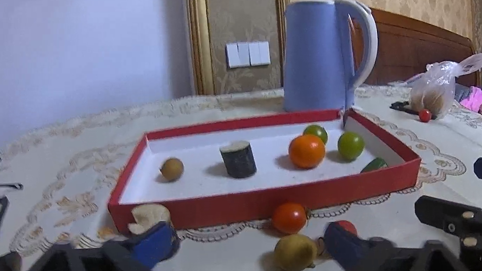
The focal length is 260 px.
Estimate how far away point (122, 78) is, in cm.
87.9
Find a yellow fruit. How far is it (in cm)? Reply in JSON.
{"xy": [295, 252], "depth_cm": 16.3}
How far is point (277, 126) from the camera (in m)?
0.387
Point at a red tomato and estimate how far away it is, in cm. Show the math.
Location: (290, 218)
Endpoints: (271, 218), (307, 218)
Apparent size = 307 − 271 = 36 px
True size ≈ 2.9 cm
Depth = focal length × true size / apparent size = 260 × 2.9 / 36 = 20.9 cm
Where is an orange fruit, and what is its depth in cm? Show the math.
Location: (306, 151)
Endpoints: (288, 152), (325, 152)
Apparent size = 325 − 288 = 37 px
True size ≈ 4.4 cm
Depth = focal length × true size / apparent size = 260 × 4.4 / 37 = 30.9 cm
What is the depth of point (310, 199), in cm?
22.1
